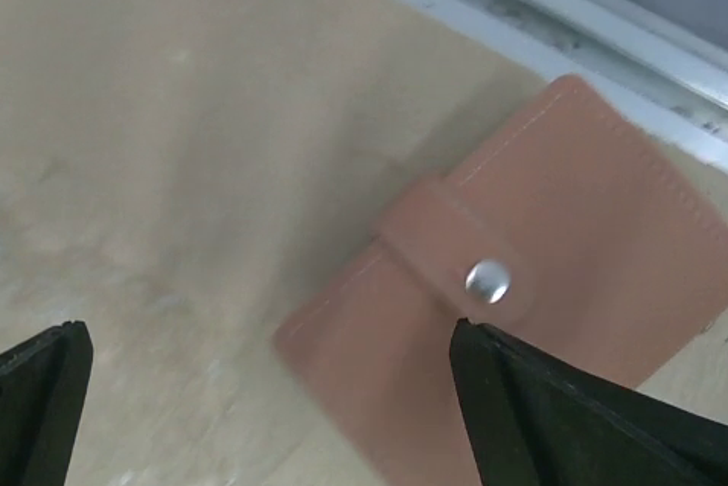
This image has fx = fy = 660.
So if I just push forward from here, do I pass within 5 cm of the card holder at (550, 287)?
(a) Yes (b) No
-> (b)
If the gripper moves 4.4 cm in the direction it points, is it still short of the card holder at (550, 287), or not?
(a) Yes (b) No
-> (b)
